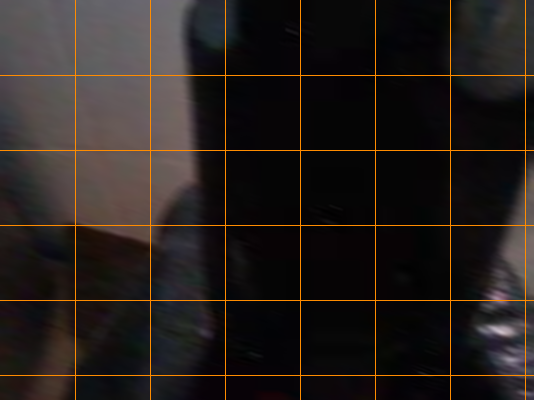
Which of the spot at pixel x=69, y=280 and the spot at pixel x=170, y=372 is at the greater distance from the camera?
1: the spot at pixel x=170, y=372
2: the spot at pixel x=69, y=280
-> 2
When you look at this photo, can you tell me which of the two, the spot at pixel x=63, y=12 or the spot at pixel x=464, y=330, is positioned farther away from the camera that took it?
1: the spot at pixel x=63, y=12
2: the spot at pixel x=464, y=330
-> 1
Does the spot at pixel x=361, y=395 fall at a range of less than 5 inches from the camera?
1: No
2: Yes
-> 2
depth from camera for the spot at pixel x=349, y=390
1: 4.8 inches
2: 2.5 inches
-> 2
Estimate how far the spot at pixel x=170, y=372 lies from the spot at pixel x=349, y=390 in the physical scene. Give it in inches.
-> 0.6 inches
